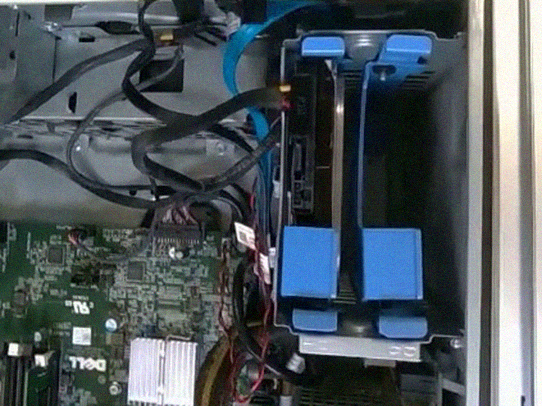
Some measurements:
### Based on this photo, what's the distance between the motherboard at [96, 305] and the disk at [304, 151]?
About 21.7cm apart.

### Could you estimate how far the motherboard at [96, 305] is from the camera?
About 34.5cm.

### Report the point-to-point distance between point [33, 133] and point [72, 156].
Close to 3.2cm.

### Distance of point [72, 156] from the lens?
The camera is 35.6cm from point [72, 156].

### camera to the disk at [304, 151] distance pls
19.6cm.

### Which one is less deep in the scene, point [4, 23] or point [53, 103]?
Point [4, 23] is in front.

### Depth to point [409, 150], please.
The camera is 30.7cm from point [409, 150].

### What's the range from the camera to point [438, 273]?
Somewhere near 21.8cm.

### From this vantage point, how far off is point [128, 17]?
Approximately 22.2cm.

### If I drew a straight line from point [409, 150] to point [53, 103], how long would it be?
Looks like 20.5cm.

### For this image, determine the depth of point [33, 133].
I'd estimate 33.2cm.

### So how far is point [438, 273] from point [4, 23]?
Approximately 21.7cm.

